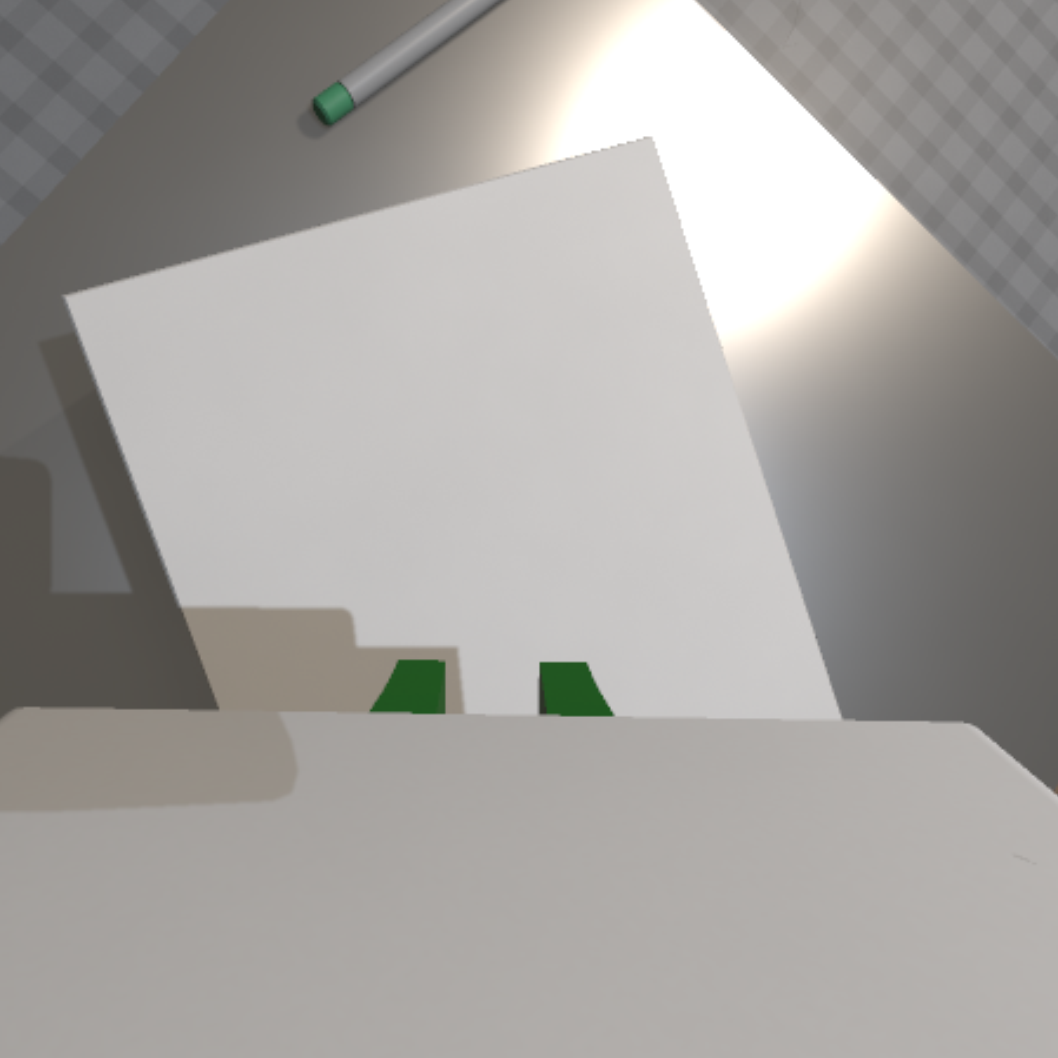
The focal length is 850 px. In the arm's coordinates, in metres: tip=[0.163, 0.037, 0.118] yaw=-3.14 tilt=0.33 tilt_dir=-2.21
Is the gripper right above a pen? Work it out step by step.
Pen: at (408, 48)
Going straight down, the gripper lands at: (418, 634)
Gap right in the image: about 0.001 m
Gap up in the image: about 0.192 m
Image right, in the arm's axes = (cos(yaw), sin(yaw)) = (cos(-3.14), sin(-3.14)) = (-1.000, -0.002)
Image up, in the arm's axes = (-sin(yaw), cos(yaw)) = (0.002, -1.000)
Move = gap right * image right + gap up * image up = 0.001 * (-1.000, -0.002) + 0.192 * (0.002, -1.000) = (-0.001, -0.192) m
New position = tip + move = (0.163, 0.037) + (-0.001, -0.192) = (0.162, -0.155) m
Distance to move = sqrt((-0.001)^2 + (-0.192)^2) = 0.192 m
Lined up (within 0.02 m)? 0.192 >= 0.02, so no
